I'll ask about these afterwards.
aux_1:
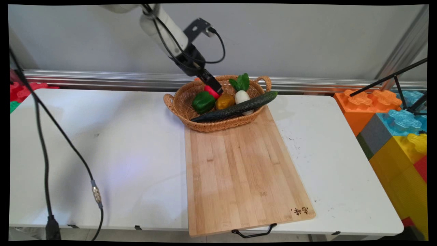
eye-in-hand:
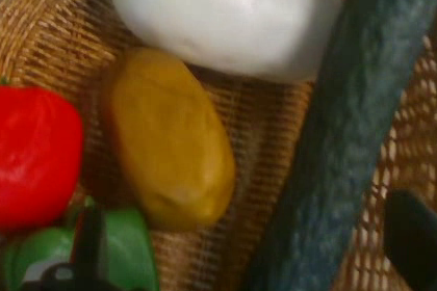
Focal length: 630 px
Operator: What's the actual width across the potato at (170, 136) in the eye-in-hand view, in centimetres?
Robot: ~4.9 cm
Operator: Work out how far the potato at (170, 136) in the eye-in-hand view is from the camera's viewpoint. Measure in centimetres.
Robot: ~27.6 cm
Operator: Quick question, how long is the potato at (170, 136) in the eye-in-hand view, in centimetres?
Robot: ~9.1 cm
